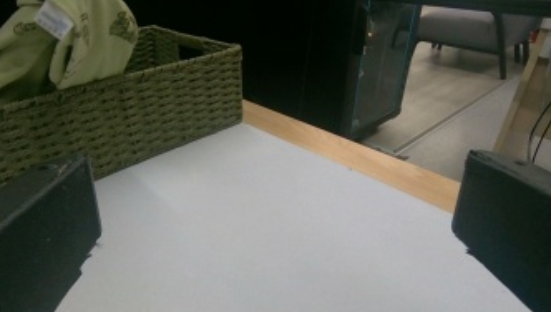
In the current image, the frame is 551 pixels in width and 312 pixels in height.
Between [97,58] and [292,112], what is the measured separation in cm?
125.1

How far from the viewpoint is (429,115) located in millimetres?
2278

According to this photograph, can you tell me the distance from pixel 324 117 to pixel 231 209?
1277mm

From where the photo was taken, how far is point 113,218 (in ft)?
1.238

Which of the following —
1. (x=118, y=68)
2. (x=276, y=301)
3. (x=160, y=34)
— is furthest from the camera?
(x=160, y=34)

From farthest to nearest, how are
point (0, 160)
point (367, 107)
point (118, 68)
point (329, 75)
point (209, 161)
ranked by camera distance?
point (367, 107)
point (329, 75)
point (209, 161)
point (118, 68)
point (0, 160)

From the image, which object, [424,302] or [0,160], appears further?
[0,160]

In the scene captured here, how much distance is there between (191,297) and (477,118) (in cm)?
234.9

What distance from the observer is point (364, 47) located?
4.975ft

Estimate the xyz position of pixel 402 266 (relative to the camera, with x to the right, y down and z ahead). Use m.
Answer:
(0.113, 0.099, 0.328)

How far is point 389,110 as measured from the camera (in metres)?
2.062

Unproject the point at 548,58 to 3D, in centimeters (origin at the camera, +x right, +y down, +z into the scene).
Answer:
(87.0, -30.9, 122.5)

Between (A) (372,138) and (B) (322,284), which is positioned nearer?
(B) (322,284)

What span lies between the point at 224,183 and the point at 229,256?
122 millimetres

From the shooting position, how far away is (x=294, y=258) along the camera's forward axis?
33.5cm

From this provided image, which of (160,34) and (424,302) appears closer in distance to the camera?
(424,302)

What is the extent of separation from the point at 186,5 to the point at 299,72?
54.6 cm

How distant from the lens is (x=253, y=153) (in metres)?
0.507

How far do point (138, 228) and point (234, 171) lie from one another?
0.145 meters

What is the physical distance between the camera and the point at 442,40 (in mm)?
2996

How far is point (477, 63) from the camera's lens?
3297mm

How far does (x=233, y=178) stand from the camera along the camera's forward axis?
450mm

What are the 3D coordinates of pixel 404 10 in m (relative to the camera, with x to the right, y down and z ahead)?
(0.617, -0.700, 1.812)
